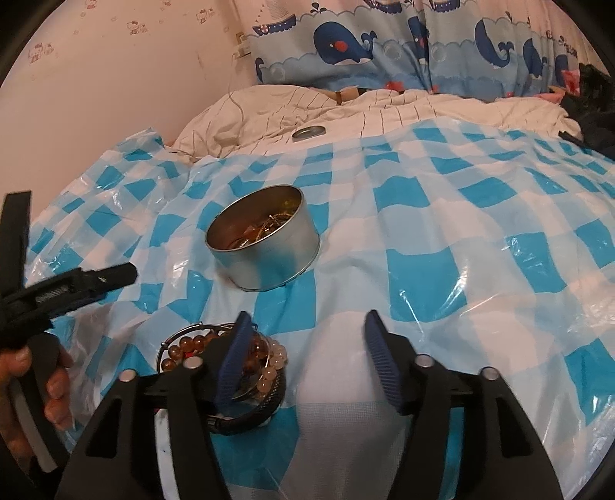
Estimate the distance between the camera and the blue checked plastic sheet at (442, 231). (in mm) 169 mm
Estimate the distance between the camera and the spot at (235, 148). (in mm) 722 mm
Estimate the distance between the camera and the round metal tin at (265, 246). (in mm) 174 mm
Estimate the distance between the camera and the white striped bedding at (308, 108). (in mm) 829 mm
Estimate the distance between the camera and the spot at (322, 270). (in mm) 184 mm
